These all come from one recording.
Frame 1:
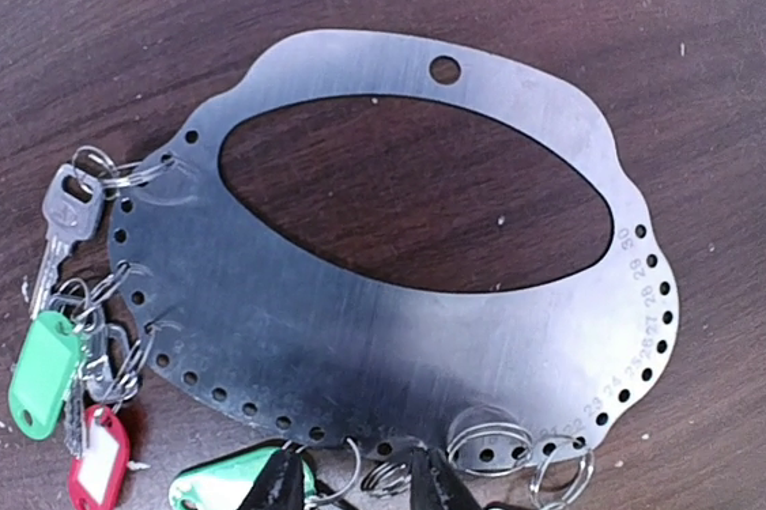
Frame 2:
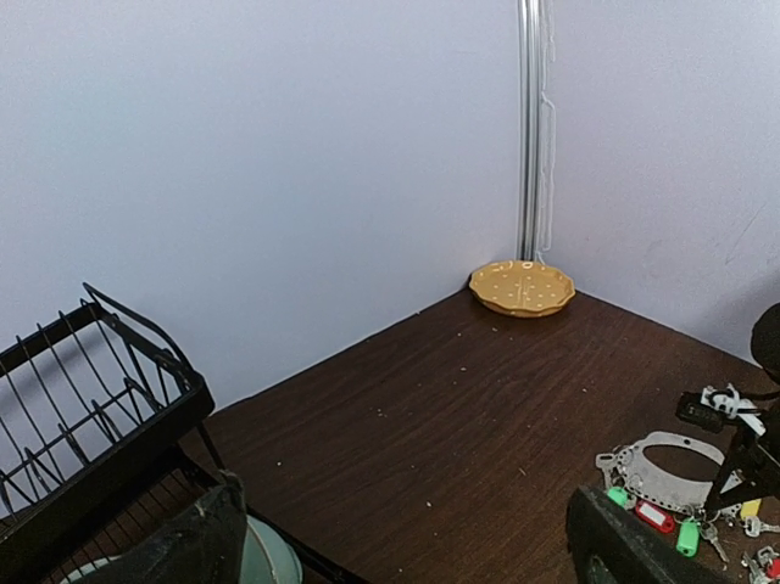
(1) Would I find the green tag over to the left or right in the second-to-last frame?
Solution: left
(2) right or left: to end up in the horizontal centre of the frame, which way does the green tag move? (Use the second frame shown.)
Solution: left
